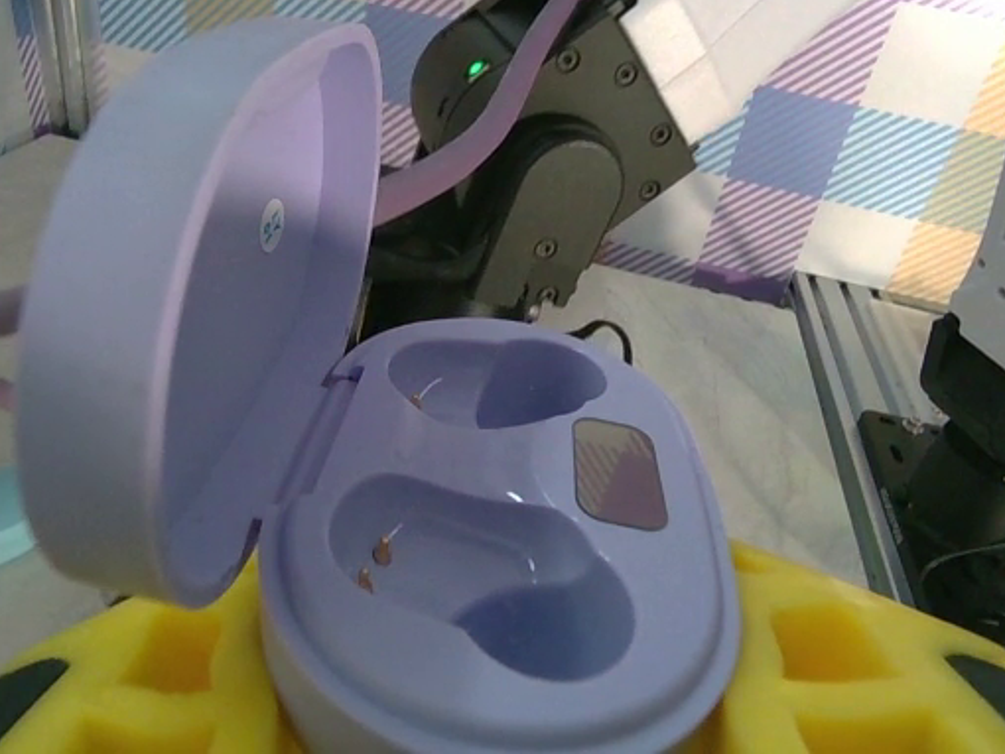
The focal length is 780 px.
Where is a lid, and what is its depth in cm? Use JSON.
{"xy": [144, 262], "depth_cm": 4.9}
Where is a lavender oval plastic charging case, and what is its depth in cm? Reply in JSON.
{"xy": [473, 502], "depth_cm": 7.0}
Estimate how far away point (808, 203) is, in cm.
70.7
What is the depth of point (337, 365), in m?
0.09
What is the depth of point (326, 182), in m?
0.09
